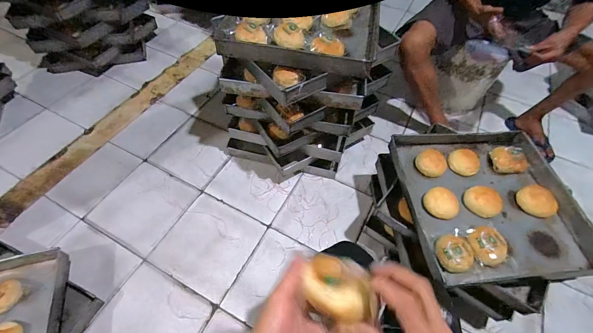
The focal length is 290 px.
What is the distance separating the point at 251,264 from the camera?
0.970 metres

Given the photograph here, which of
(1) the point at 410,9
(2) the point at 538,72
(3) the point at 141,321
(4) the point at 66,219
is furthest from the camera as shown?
(1) the point at 410,9

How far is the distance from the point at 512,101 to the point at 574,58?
63.5 cm

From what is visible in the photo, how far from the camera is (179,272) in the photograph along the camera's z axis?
0.951 m

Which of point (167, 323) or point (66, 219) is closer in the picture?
point (167, 323)

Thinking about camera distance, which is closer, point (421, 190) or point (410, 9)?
point (421, 190)

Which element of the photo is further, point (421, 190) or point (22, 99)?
point (22, 99)

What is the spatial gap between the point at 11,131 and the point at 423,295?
1685 millimetres

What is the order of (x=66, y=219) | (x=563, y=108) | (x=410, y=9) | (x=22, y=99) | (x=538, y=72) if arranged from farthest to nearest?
1. (x=410, y=9)
2. (x=538, y=72)
3. (x=563, y=108)
4. (x=22, y=99)
5. (x=66, y=219)

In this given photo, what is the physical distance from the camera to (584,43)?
3.547 feet

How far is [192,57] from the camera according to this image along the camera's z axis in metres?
1.618

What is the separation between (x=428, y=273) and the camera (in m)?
0.750

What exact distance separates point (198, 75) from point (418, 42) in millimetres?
1068

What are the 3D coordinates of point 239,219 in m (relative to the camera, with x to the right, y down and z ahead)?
(-0.206, 0.192, 1.056)

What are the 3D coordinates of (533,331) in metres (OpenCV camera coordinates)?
(0.701, 0.489, 0.859)

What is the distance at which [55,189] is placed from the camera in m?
1.099

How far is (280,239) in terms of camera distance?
101.6 cm

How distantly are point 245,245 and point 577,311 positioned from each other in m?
1.058

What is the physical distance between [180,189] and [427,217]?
2.841ft

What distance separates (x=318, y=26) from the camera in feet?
3.175

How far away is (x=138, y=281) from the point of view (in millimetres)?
921

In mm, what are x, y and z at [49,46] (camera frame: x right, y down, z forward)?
(-1139, -557, 1344)

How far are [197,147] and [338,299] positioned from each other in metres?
1.072
